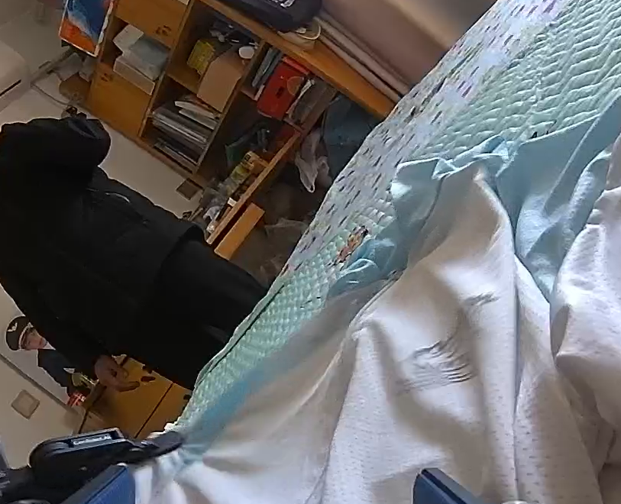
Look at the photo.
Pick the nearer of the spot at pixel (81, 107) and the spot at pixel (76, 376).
spot at pixel (76, 376)
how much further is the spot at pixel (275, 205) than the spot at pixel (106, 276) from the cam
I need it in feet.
3.7
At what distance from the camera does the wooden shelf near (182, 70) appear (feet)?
8.3
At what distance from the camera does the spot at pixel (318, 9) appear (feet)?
7.4
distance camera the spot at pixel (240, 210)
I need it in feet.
7.2
